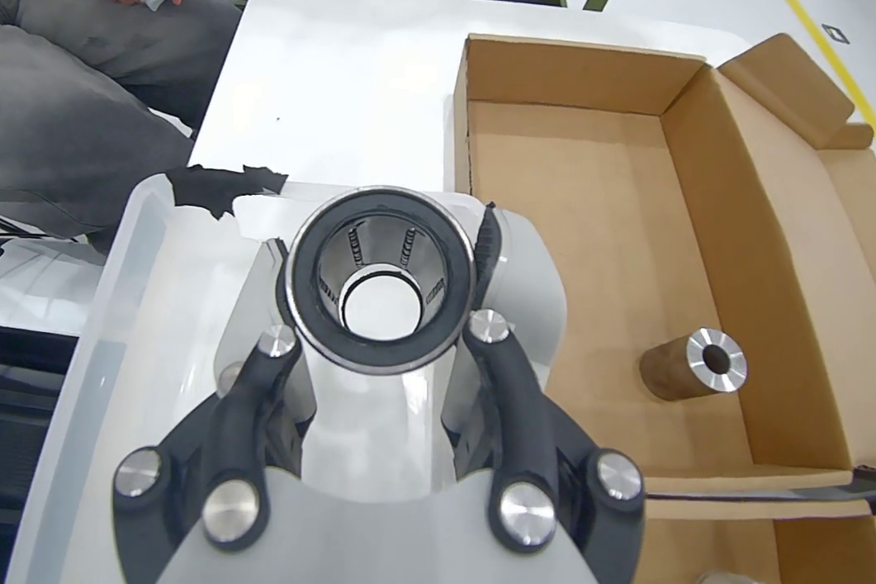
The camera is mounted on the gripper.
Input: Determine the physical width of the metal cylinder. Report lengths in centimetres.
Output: 3.8cm
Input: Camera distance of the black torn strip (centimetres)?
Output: 21.5cm
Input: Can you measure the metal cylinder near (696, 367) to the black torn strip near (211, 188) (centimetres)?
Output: 29.7cm
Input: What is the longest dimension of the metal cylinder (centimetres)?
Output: 6.1cm
